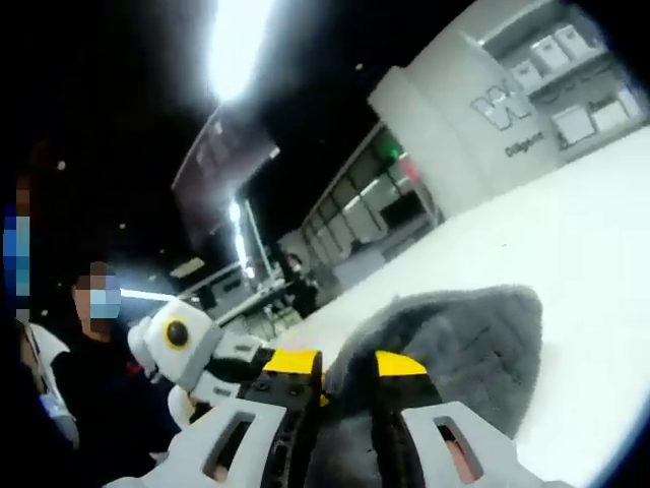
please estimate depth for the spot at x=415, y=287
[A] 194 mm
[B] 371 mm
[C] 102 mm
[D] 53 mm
B
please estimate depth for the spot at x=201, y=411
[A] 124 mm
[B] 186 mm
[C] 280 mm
A
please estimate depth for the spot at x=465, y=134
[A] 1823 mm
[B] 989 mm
A
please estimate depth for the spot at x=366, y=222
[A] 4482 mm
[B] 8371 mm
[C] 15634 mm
A
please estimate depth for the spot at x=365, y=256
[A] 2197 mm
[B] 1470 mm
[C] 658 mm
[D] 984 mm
A
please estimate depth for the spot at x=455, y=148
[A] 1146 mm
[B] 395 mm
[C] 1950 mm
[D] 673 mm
C
